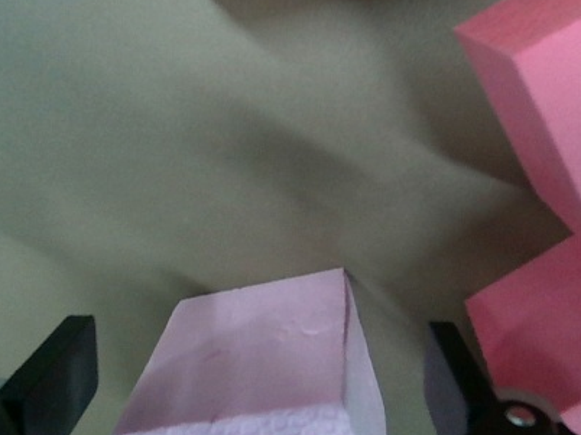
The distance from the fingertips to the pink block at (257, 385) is 0.026 meters.
